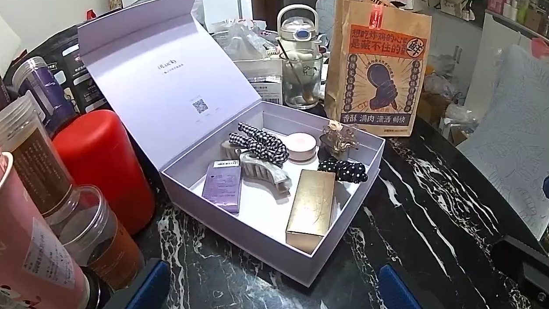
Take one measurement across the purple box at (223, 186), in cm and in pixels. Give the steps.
Actual span ≈ 5.2 cm
Endpoints: (203, 185), (240, 187)
Apparent span = √((240 - 203)² + (187 - 185)²) = 37 px
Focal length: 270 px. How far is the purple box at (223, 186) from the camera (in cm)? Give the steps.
Depth = focal length × actual span / apparent span = 270 × 5.2 / 37 = 37.9 cm
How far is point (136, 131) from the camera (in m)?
0.32
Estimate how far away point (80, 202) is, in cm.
21.6
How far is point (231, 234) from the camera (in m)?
0.30
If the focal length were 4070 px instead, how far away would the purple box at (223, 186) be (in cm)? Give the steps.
Depth = focal length × actual span / apparent span = 4070 × 5.2 / 37 = 572.0 cm
